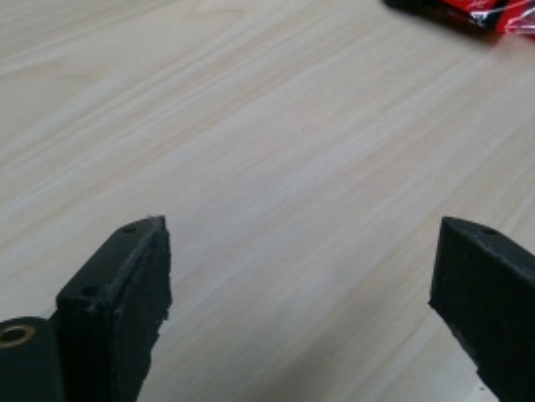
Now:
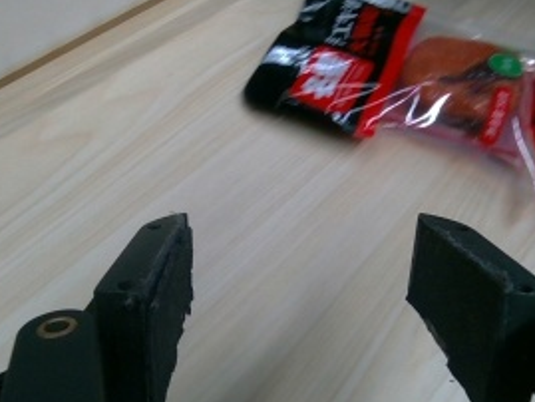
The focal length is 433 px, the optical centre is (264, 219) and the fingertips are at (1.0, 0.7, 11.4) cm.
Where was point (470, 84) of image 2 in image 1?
out of view
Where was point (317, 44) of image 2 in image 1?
out of view
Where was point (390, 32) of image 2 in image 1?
out of view
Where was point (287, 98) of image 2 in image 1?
out of view
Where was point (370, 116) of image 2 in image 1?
[511, 17]
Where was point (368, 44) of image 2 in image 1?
out of view
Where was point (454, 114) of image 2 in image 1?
out of view
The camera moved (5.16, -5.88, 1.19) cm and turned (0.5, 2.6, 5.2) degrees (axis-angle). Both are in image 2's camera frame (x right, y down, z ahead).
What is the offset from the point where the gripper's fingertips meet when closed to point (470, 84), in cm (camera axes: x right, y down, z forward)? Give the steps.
Same point in image 1: out of view, so can't triangulate
Estimated depth ~ 20.3 cm
Right of the camera = (x - centre x) * depth / focal length = (470 - 264) * 20.3 / 433 = 9.7 cm
Down from the camera = (y - centre y) * depth / focal length = (84 - 219) * 20.3 / 433 = -6.3 cm
From the fingertips = (right, down, depth) - fingertips = (9.7, -6.3, 20.3) - (1.0, 0.7, 11.4) = (8.7, -7.0, 8.9) cm
Between the fingers? no
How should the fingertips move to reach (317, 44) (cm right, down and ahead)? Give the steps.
Same point in image 1: out of view, so can't triangulate
Estimated depth ~ 23.3 cm
Right of the camera = (x - centre x) * depth / focal length = (317 - 264) * 23.3 / 433 = 2.9 cm
Down from the camera = (y - centre y) * depth / focal length = (44 - 219) * 23.3 / 433 = -9.4 cm
From the fingertips = (right, down, depth) - fingertips = (2.9, -9.4, 23.3) - (1.0, 0.7, 11.4) = (1.9, -10.1, 11.9) cm
Between the fingers? no
